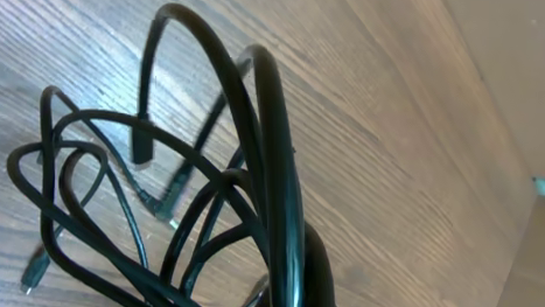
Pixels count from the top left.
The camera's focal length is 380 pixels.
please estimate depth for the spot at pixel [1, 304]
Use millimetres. 296 millimetres
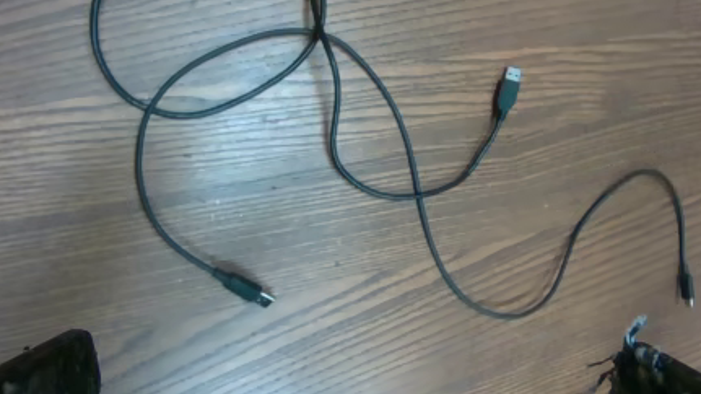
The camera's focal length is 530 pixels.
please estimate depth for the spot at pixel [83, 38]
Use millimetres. 355 millimetres
